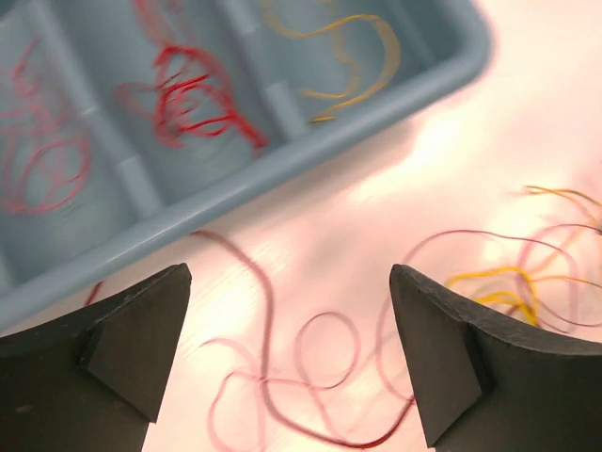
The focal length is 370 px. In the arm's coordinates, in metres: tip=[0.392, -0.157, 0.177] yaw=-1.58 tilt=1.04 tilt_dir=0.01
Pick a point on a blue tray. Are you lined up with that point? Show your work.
Blue tray: at (71, 51)
Going straight down, the gripper lands at: (303, 279)
Offset right in the picture ≈ -0.161 m
Offset up in the picture ≈ 0.160 m
Picture right, in the arm's axes = (cos(yaw), sin(yaw)) = (cos(-1.58), sin(-1.58)) = (-0.009, -1.000)
Picture up, in the arm's axes = (-sin(yaw), cos(yaw)) = (1.000, -0.009)
Move = offset right * picture right + offset up * picture up = -0.161 * (-0.009, -1.000) + 0.160 * (1.000, -0.009) = (0.161, 0.160) m
Target = tip + move = (0.392, -0.157) + (0.161, 0.160) = (0.553, 0.003) m
Length of the move = sqrt(0.161^2 + 0.160^2) = 0.227 m
Lined up (within 0.02 m)? 0.227 >= 0.02, so no
